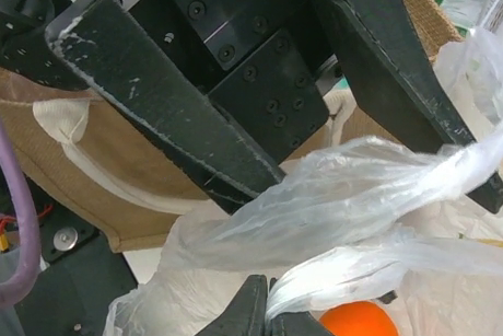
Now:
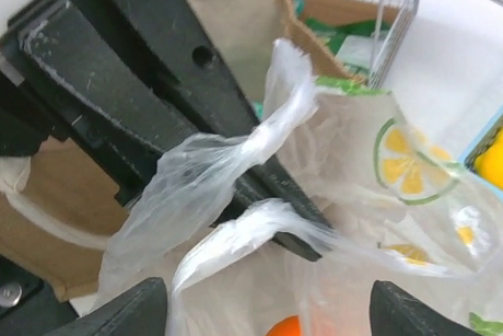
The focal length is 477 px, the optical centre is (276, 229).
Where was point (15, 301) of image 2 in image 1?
[71, 246]
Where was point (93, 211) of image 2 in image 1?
[152, 166]
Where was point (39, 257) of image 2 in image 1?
[95, 206]
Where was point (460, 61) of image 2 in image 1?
out of view
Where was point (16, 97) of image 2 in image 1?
hidden
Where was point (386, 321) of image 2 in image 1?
on the gripper
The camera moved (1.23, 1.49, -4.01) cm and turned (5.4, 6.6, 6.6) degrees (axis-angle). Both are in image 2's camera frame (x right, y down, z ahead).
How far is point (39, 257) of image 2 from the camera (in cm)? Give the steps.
Match in image 1: (95, 206)
Lens distortion: small
With the camera's turn undone = (95, 206) rotated by (-5.4, -6.6, -6.6) degrees = (30, 276)
Parallax in y = 276 − 257 = 19 px
Pixels from centre = 276 − 229 = 47 px
Depth = (focal length × move down − pixels from centre × move ahead) ÷ parallax = (477 × 1.49 − 47 × (-4.01)) ÷ 19 = (710.73 − (-188.47)) ÷ 19 = 899.2 ÷ 19 = 47.3 cm
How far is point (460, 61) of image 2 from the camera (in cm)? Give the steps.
Match in image 1: out of view, so can't triangulate
Depth ≈ 63.4 cm
